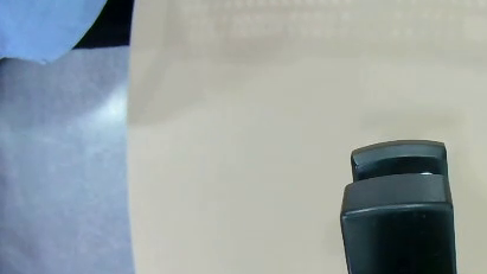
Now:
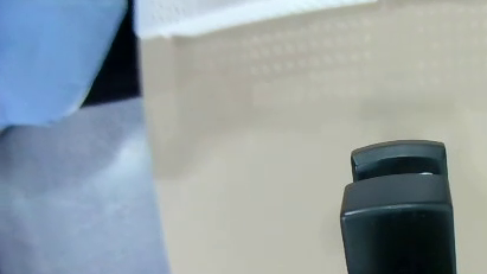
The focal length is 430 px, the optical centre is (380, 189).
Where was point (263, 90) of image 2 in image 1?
[244, 22]
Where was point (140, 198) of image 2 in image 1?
[121, 144]
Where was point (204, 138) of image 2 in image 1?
[181, 62]
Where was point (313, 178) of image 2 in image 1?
[277, 112]
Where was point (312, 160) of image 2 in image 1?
[279, 94]
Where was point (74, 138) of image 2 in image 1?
[67, 76]
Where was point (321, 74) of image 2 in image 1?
[302, 13]
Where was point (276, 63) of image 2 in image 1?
out of view
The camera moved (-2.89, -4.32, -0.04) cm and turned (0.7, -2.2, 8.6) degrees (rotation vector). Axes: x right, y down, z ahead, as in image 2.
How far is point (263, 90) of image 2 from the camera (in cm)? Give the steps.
Match in image 1: (244, 22)
Lens distortion: too large to triangulate
Estimated depth ~ 38.8 cm
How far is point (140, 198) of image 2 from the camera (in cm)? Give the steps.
Match in image 1: (121, 144)
Lens distortion: too large to triangulate
Estimated depth ~ 149.4 cm
